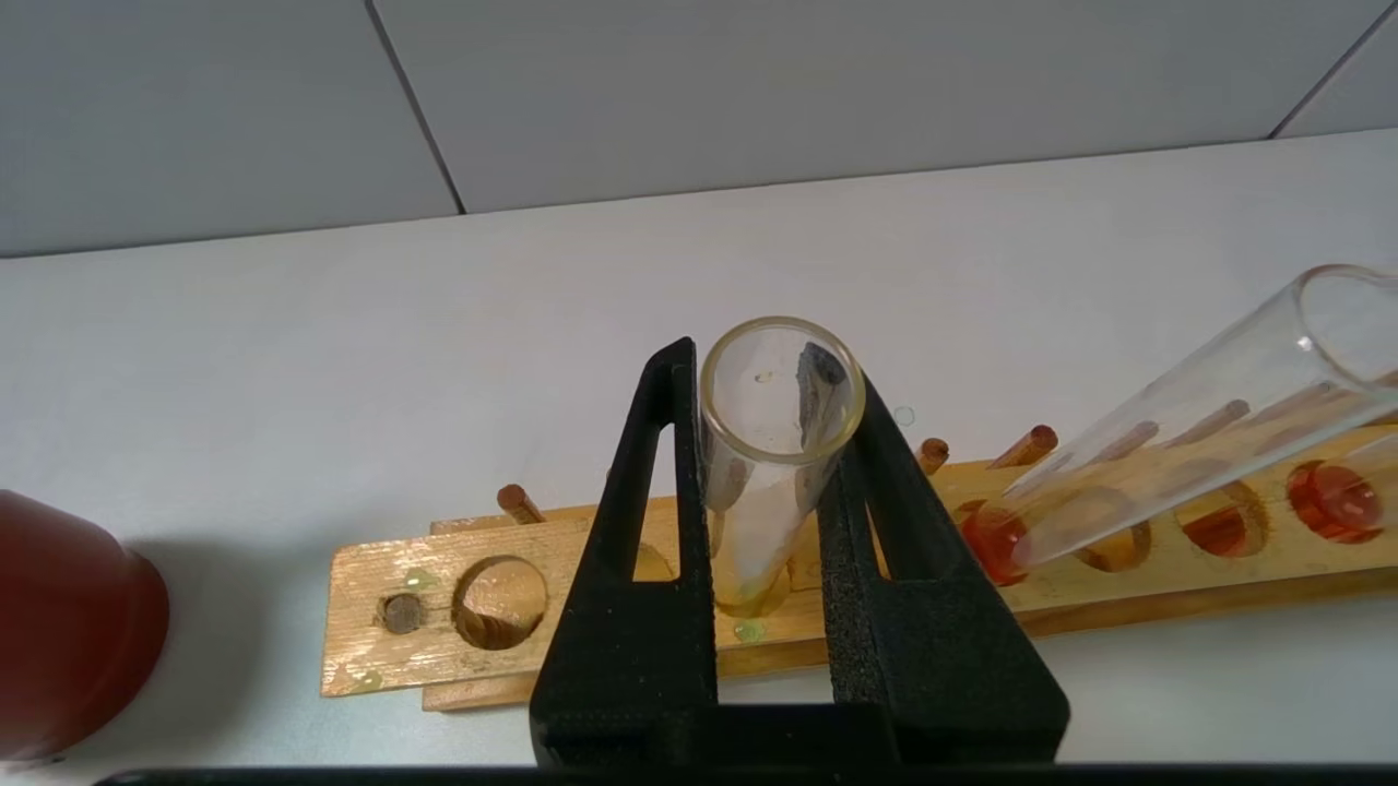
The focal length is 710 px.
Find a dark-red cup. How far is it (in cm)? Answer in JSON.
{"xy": [66, 632], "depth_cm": 20.8}
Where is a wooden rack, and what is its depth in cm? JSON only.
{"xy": [438, 567], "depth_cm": 17.4}
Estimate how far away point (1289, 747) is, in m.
0.228
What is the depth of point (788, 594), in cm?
16.9
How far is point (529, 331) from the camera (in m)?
0.311
